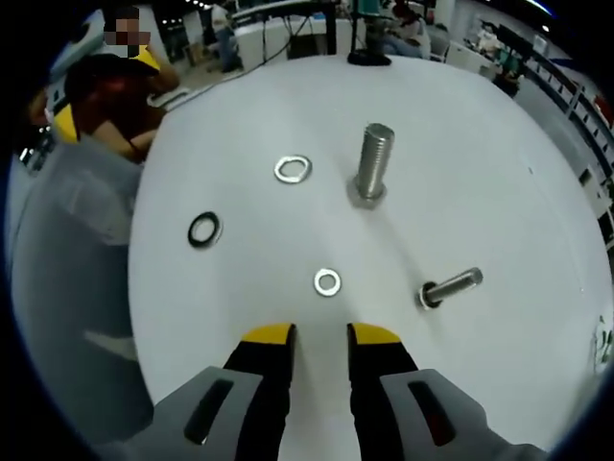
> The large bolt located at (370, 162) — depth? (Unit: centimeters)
About 12.4 cm from the camera.
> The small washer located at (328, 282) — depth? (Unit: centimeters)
About 13.8 cm from the camera.
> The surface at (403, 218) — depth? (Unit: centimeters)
About 15.6 cm from the camera.
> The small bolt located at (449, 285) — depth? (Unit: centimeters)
About 9.6 cm from the camera.
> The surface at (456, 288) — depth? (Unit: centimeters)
About 8.9 cm from the camera.
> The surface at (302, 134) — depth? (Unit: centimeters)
About 20.7 cm from the camera.
